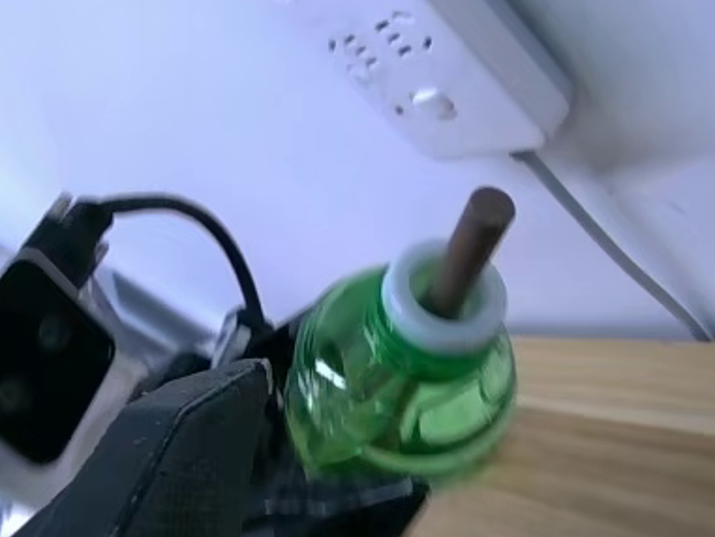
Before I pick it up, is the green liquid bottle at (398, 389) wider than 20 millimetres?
Yep

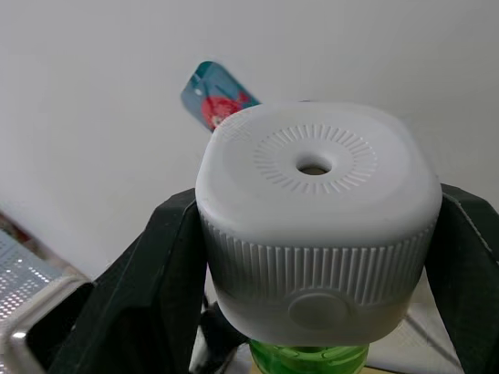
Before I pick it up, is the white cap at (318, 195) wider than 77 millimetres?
Nope

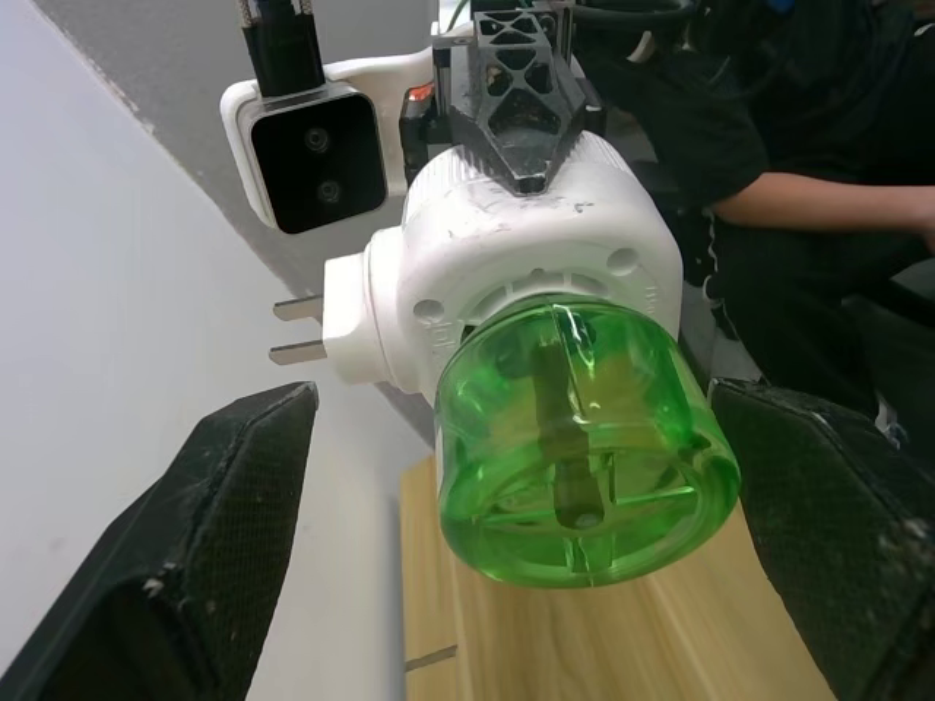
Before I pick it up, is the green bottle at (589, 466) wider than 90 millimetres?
Nope

